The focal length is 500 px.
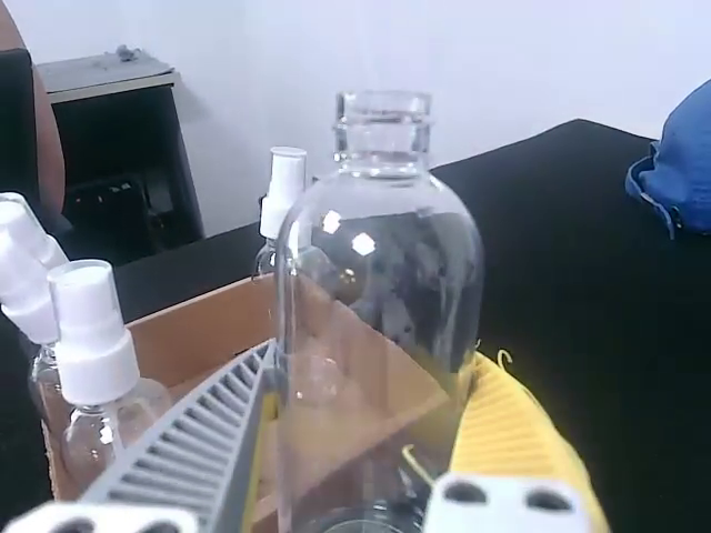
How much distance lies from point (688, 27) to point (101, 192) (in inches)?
56.34

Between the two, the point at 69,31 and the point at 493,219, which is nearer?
the point at 493,219

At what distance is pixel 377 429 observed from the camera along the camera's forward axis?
10.7cm

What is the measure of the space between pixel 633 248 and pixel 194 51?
1.386 meters

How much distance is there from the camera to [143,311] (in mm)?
405

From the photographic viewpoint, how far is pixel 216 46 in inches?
57.22

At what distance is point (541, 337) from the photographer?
1.162 feet

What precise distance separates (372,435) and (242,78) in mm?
1508

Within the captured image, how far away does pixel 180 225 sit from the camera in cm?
168.5

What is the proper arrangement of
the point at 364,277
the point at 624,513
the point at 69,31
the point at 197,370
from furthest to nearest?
the point at 69,31
the point at 197,370
the point at 624,513
the point at 364,277

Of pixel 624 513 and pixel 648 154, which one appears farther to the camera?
pixel 648 154

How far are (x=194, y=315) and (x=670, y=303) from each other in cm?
34.0

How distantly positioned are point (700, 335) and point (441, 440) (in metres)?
0.324

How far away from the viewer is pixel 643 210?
0.516 metres

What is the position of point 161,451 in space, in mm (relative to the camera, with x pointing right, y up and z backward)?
(-31, -33, -88)

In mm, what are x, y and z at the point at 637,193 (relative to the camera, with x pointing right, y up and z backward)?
(307, 69, -526)

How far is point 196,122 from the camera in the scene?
158.4cm

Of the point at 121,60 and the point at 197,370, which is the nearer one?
the point at 197,370

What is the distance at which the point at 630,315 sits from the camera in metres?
0.368

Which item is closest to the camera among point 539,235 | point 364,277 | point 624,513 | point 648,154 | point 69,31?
point 364,277

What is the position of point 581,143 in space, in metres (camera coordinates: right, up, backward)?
(0.339, 0.165, -0.718)

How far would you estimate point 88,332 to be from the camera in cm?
14.7

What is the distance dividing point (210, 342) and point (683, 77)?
0.655 m
